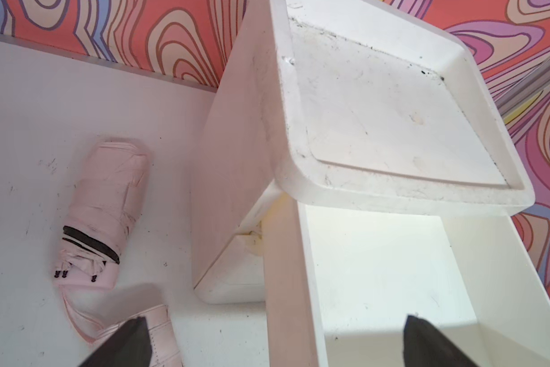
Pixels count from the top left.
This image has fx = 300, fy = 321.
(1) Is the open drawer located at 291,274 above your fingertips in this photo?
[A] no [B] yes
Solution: B
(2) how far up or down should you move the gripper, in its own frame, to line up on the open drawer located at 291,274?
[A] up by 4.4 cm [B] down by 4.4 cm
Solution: B
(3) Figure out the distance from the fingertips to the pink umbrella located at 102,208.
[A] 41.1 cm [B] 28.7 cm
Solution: B
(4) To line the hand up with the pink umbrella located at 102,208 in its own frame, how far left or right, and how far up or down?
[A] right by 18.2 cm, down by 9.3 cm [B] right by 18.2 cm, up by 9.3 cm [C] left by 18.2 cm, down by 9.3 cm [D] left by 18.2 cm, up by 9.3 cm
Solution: C
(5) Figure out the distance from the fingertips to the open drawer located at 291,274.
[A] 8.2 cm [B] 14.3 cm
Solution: A
